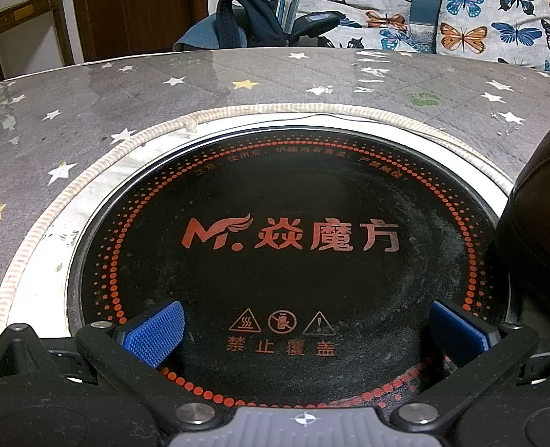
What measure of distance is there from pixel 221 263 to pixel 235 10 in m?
1.11

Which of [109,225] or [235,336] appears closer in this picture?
[235,336]

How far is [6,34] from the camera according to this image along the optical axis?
184.4 centimetres

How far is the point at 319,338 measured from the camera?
5.71 inches

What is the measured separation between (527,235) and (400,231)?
0.216 ft

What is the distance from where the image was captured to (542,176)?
0.13 metres

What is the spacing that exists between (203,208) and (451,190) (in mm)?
146

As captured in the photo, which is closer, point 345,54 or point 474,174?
point 474,174

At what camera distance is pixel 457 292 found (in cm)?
15.5

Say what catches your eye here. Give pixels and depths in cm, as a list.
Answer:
- round black hotplate [290,251]: 18.3 cm

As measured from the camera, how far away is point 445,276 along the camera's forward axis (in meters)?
0.16

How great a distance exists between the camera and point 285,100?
31.1 centimetres

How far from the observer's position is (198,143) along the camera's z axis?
0.870ft

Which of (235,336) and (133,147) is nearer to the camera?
(235,336)

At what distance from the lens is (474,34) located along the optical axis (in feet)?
4.30

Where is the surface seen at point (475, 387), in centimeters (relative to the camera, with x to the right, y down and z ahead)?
(3.9, 3.3, 6.3)

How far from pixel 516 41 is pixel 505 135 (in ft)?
4.96

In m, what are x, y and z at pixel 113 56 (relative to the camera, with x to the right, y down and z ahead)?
(-1.038, -1.036, 2.083)
